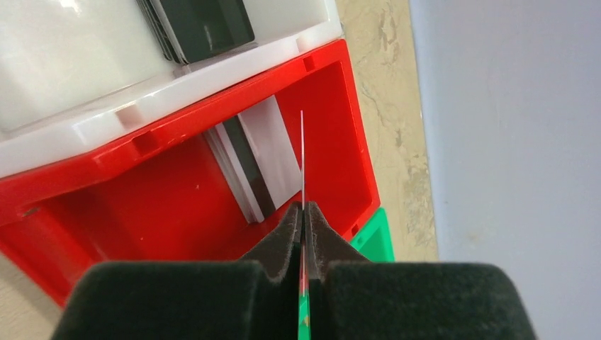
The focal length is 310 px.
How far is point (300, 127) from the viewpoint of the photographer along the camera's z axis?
0.227 meters

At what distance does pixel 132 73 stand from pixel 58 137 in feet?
0.291

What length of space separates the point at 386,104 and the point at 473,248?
33.2 cm

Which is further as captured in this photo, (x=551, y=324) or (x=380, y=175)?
(x=551, y=324)

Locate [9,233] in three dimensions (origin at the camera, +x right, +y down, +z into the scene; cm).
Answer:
(-11.2, 2.2, 11.4)

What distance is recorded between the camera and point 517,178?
1.374 feet

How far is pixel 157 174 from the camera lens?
0.599ft

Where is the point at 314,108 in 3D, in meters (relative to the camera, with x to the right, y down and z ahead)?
(0.005, -0.045, 0.205)

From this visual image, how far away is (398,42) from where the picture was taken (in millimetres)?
362

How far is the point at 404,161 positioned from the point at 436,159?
107 millimetres

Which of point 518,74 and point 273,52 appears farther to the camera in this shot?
point 518,74

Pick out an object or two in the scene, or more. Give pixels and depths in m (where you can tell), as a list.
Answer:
- red bin [333, 92]: 0.188 m
- card [302, 156]

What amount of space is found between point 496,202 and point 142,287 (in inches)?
20.60

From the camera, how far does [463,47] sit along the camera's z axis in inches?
15.21

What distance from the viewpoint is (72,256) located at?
12.3 centimetres

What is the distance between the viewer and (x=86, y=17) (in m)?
0.151

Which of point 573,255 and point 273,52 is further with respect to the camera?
point 573,255

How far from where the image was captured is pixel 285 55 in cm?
14.7
